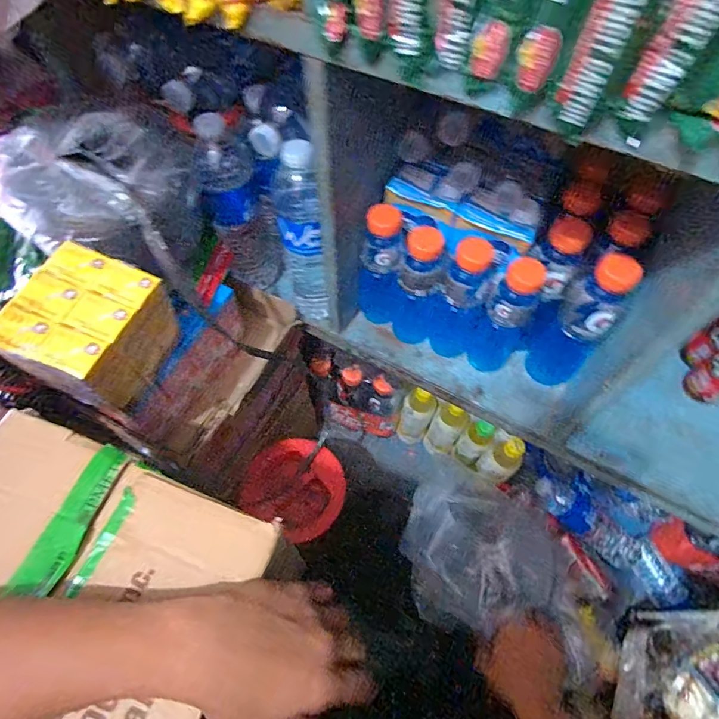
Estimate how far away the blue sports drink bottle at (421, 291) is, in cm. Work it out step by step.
Endpoints: (426, 225), (411, 344)
True span ≈ 15.6 cm
Apparent span = √((426 − 411)² + (344 − 225)²) = 120 px
Focal length ≈ 430 px
Distance from the camera = focal length × true span ÷ apparent span = 430 × 15.6 ÷ 120 = 55.9 cm
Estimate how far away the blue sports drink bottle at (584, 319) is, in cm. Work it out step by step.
Endpoints: (630, 255), (539, 384)
True span ≈ 19.3 cm
Apparent span = √((630 − 539)² + (384 − 255)²) = 158 px
Distance from the camera = focal length × true span ÷ apparent span = 430 × 19.3 ÷ 158 = 52.5 cm
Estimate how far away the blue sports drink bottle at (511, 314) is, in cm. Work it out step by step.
Endpoints: (535, 258), (476, 370)
True span ≈ 15.8 cm
Apparent span = √((535 − 476)² + (370 − 258)²) = 127 px
Distance from the camera = focal length × true span ÷ apparent span = 430 × 15.8 ÷ 127 = 53.5 cm
